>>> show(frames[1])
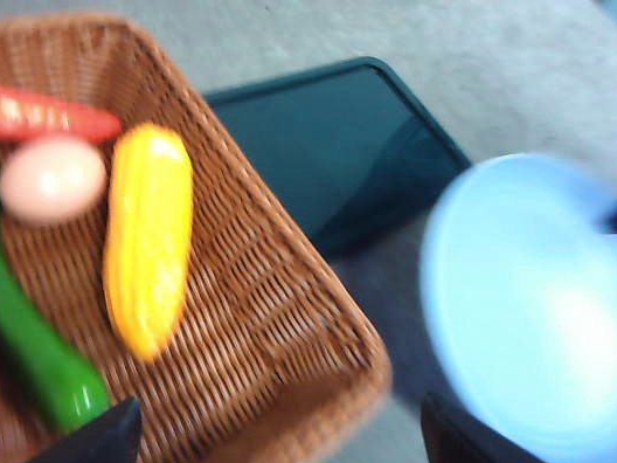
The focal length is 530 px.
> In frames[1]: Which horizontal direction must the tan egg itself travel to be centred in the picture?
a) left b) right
b) right
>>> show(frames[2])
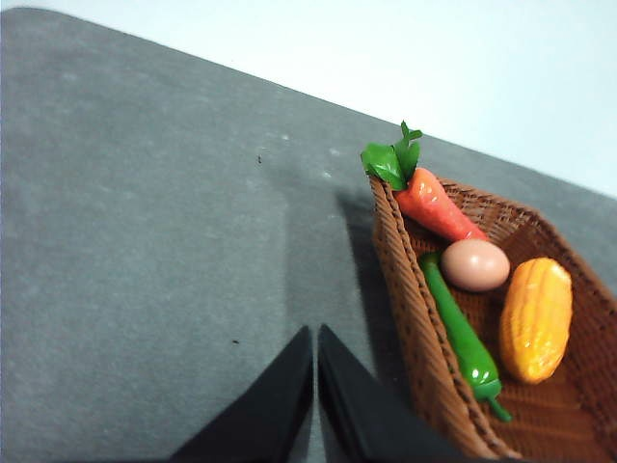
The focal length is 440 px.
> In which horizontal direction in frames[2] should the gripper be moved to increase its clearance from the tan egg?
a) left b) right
a) left
